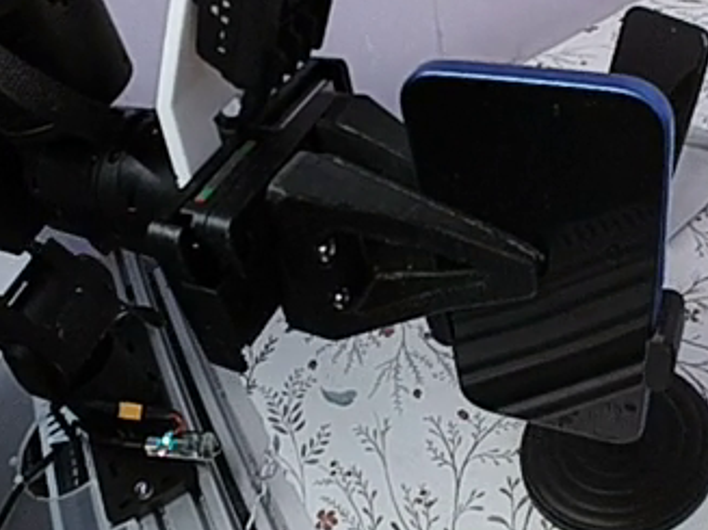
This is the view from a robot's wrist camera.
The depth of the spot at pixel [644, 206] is 0.17 m.
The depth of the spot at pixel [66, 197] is 0.27 m.
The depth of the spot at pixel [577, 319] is 0.21 m.
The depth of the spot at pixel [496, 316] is 0.23 m.
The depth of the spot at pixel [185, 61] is 0.20 m.
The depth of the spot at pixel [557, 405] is 0.25 m.
